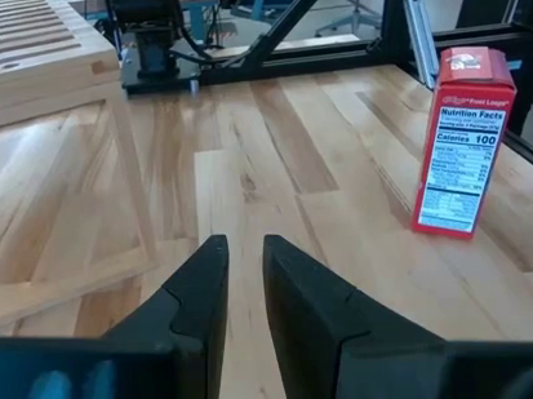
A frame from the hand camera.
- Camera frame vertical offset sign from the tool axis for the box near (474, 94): up
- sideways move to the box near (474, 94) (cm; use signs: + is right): 15.0
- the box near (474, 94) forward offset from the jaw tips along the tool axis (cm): 16.2
